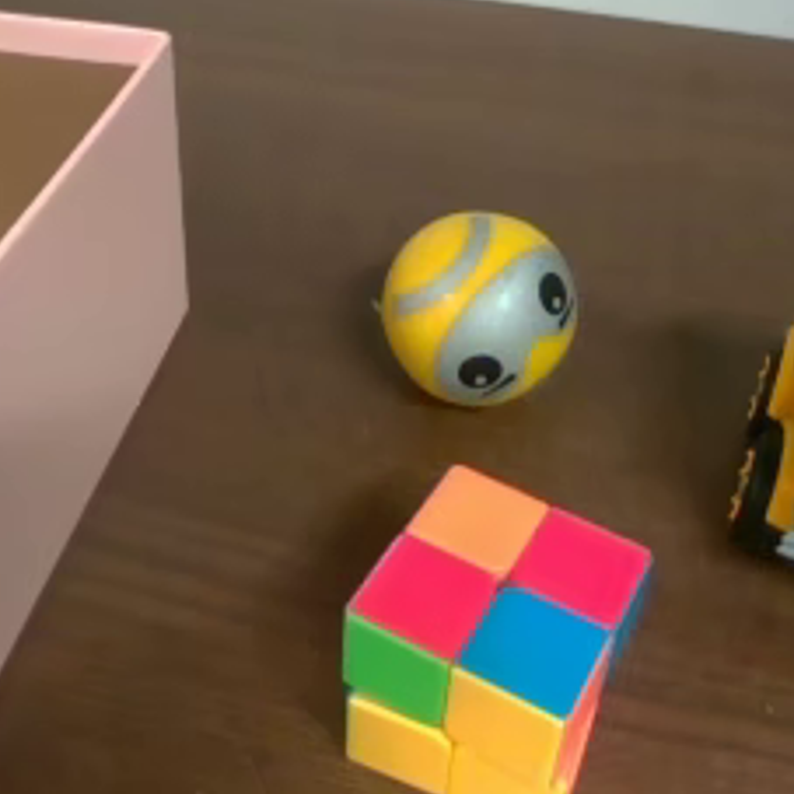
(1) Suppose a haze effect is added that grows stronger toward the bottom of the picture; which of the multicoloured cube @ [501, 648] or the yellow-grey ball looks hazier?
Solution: The multicoloured cube
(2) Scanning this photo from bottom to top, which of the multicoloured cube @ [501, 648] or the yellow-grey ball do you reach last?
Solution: The yellow-grey ball
